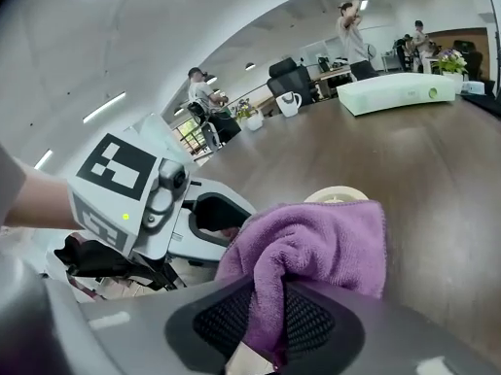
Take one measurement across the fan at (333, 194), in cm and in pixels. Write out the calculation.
True size ≈ 5.3 cm
Opposite edges: (311, 194), (365, 194)
Size in the image = 365 - 311 = 54 px
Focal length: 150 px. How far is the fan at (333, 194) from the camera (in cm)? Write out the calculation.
Depth = focal length * true size / size in the image = 150 * 5.3 / 54 = 14.7 cm
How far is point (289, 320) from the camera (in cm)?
8.4
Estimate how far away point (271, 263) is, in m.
0.095
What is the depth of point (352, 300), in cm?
6.1
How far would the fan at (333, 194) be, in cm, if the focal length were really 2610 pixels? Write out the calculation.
Depth = focal length * true size / size in the image = 2610 * 5.3 / 54 = 256.2 cm
